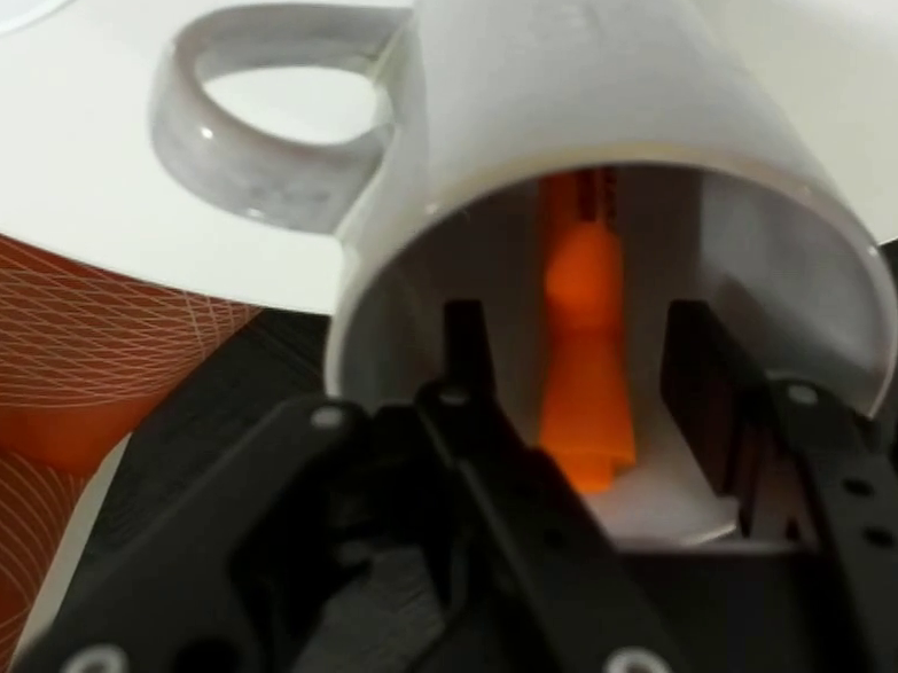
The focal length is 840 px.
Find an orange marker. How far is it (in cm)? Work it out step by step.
Position in the image: (587, 391)
Opposite edges: (545, 334), (625, 329)
Apparent size = sqrt((625 - 545)^2 + (334 - 329)^2) = 80 px
Physical size: about 1.6 cm
Depth = focal length * physical size / apparent size = 840 * 1.6 / 80 = 16.8 cm
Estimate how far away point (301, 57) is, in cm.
16.8
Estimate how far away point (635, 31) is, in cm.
14.2
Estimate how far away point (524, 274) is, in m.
0.190
